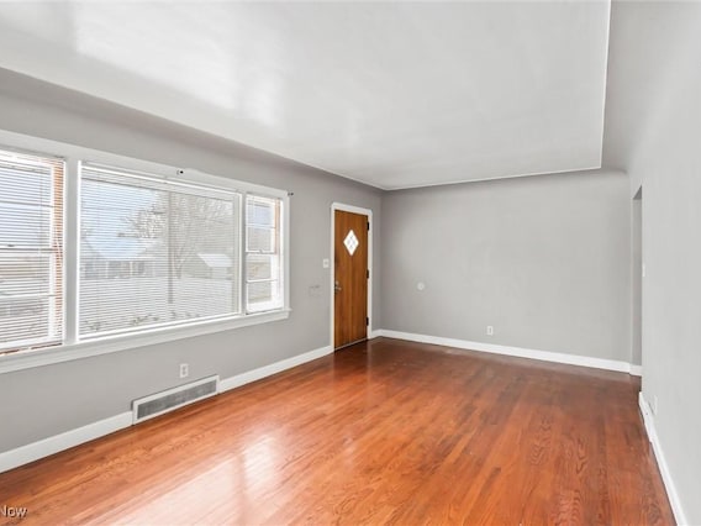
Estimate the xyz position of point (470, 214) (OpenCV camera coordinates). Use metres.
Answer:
(1.77, -0.72, 5.48)

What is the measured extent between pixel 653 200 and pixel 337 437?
2888mm

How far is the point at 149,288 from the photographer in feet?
10.5

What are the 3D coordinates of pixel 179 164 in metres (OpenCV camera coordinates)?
(-1.55, -0.89, 3.40)

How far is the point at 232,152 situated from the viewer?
373 centimetres

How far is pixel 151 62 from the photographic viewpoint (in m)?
2.03

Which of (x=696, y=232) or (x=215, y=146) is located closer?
(x=696, y=232)

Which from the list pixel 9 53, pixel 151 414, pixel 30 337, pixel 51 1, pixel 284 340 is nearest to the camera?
pixel 51 1

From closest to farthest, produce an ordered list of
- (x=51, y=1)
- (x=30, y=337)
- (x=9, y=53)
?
(x=51, y=1), (x=9, y=53), (x=30, y=337)

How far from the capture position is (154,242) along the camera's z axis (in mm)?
3213

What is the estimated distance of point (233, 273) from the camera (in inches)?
155

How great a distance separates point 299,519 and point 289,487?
289 mm

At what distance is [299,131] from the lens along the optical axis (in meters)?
3.16

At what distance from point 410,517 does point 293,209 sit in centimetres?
346

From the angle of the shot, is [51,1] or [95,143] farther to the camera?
[95,143]

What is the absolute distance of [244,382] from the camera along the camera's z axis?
3.98 m

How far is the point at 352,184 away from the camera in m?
5.50

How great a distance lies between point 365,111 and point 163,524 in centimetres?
279

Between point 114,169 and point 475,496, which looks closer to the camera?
point 475,496

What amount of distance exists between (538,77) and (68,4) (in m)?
2.35

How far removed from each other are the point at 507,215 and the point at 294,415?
3.87 m

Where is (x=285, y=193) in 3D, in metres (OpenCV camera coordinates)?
(-0.77, -0.83, 4.44)

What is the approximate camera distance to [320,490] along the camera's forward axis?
219 centimetres
